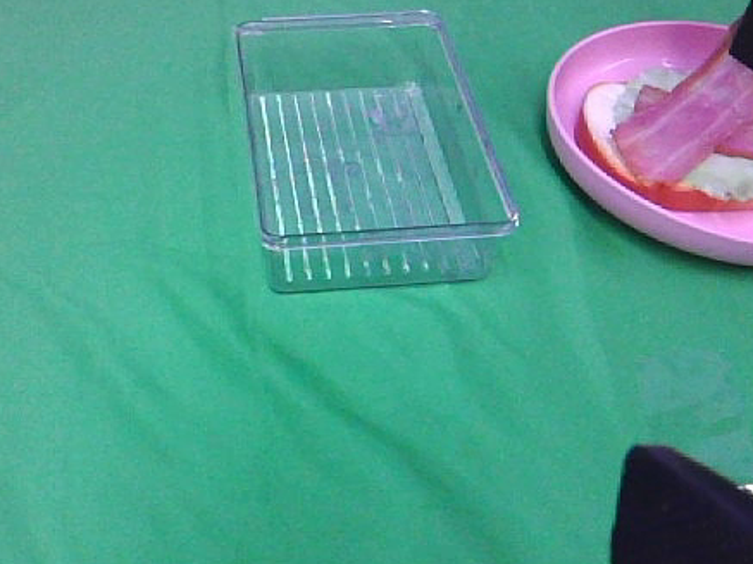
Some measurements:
Am I to the right of the plate at pixel (x=607, y=187), meaning I should slide left? Answer in JSON. Answer: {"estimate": false}
How far forward must the end effector still travel before its fingertips draw level with the plate at pixel (x=607, y=187), in cm? Answer in JSON. Answer: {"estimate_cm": 36.3}
